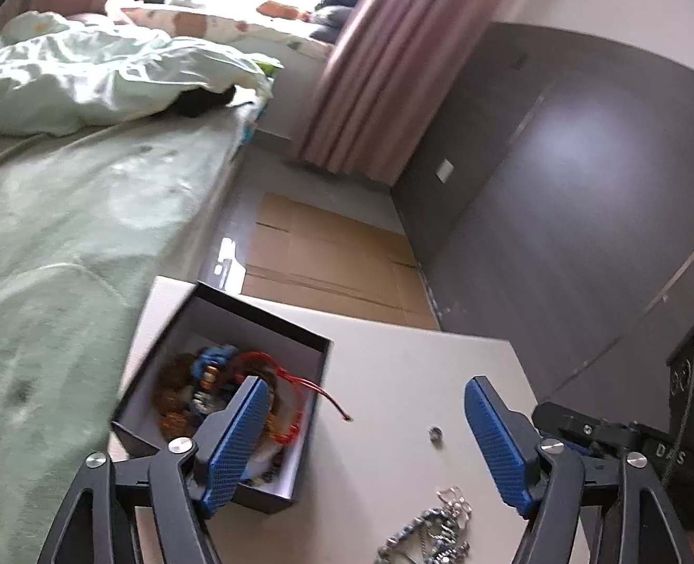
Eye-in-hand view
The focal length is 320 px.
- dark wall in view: Yes.
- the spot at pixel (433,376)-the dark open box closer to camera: The dark open box.
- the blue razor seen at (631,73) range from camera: Not found.
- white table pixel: (404,365)
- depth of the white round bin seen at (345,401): No white round bin in this image.
